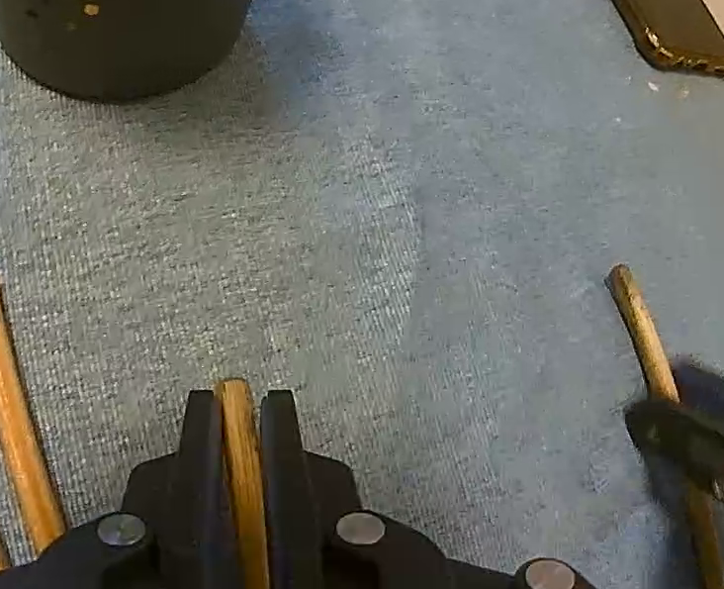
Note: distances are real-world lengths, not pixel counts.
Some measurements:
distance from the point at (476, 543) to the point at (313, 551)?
Roughly 91 millimeters in a straight line.
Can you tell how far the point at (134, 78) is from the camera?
Roughly 146 millimeters.
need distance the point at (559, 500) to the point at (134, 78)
Somewhere around 172 millimeters.
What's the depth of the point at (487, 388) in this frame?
Approximately 173 millimeters.
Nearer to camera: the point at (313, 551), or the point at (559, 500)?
Should be the point at (313, 551).
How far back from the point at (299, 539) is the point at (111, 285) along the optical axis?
The point at (111, 285) sits 59 millimeters further back.
